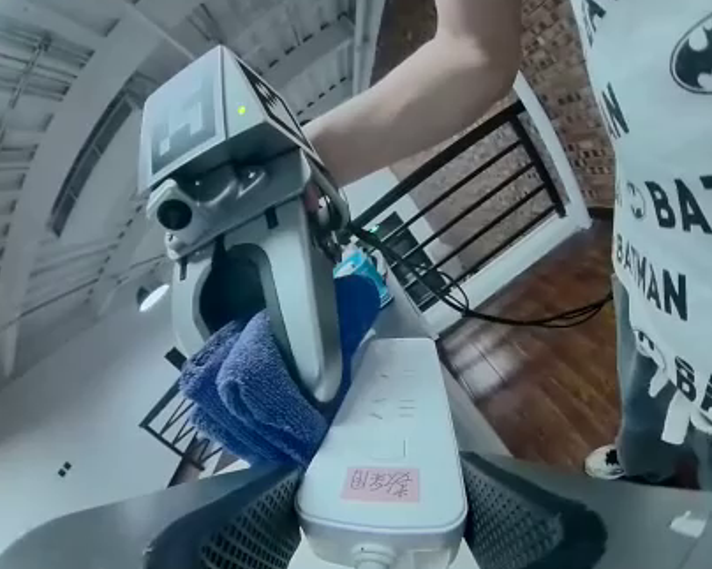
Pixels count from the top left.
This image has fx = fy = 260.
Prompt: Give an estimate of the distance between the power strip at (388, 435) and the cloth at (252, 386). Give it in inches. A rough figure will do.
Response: Estimated: 2 in.

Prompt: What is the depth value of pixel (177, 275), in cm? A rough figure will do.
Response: The camera is 14 cm from pixel (177, 275).

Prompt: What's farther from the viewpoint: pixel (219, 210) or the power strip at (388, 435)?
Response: pixel (219, 210)

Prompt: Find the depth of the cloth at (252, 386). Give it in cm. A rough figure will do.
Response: Depth: 8 cm.

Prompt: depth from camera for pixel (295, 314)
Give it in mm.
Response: It's 104 mm away.

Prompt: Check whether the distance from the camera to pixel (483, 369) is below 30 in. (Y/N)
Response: N

